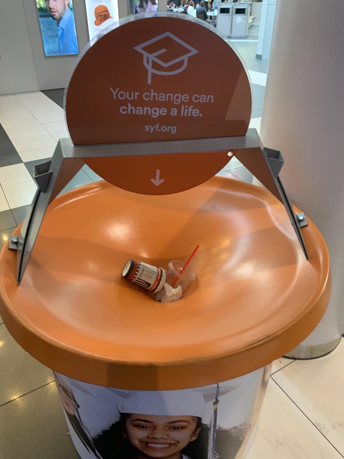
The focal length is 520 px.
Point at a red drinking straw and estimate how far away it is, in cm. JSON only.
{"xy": [186, 264], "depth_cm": 147.7}
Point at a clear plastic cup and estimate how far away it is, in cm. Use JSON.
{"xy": [180, 278], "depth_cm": 146.7}
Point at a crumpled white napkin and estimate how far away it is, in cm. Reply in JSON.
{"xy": [169, 294], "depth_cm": 142.2}
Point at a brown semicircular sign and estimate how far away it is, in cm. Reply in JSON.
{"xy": [158, 100], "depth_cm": 117.8}
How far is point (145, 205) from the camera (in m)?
1.648
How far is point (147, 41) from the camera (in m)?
1.115
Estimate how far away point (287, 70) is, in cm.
158.7
